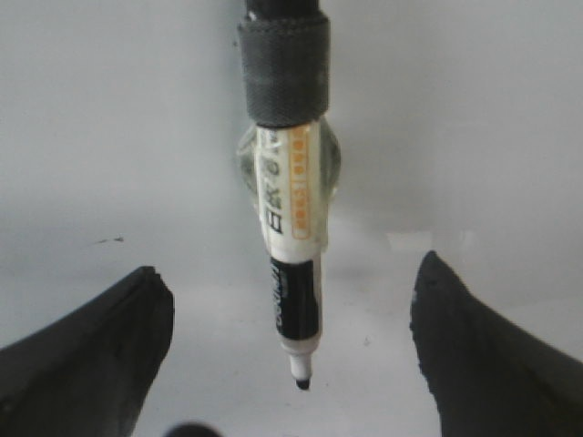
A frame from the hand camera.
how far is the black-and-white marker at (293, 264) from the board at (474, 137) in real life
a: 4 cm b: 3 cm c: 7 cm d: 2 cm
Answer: c
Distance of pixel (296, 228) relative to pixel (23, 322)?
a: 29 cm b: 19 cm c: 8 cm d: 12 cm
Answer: d
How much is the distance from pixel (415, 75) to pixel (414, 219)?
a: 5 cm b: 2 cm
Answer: a
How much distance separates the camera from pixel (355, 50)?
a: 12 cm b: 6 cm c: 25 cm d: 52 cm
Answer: a
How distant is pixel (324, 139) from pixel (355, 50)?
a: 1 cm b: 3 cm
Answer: b
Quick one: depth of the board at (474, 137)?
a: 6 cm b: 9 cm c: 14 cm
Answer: c
